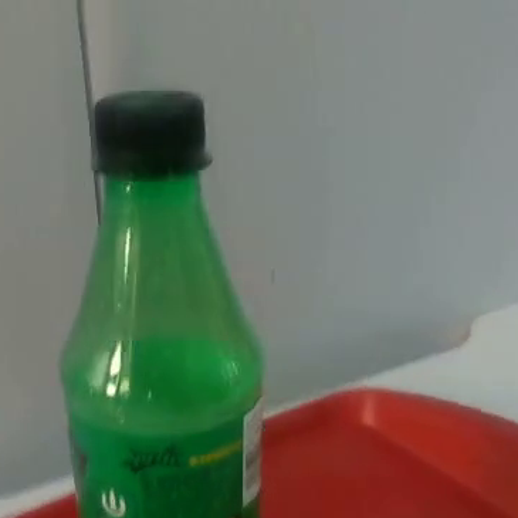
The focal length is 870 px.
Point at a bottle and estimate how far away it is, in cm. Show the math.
Position in the image: (161, 358)
Edge pixels: (63, 386), (261, 386)
Span in pixels = 261 - 63 = 198 px
Actual span: about 5.8 cm
Distance = focal length * actual span / span in pixels = 870 * 5.8 / 198 = 25.5 cm
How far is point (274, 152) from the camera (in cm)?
48.3
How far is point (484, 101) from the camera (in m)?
0.54
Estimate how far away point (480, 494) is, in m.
0.45
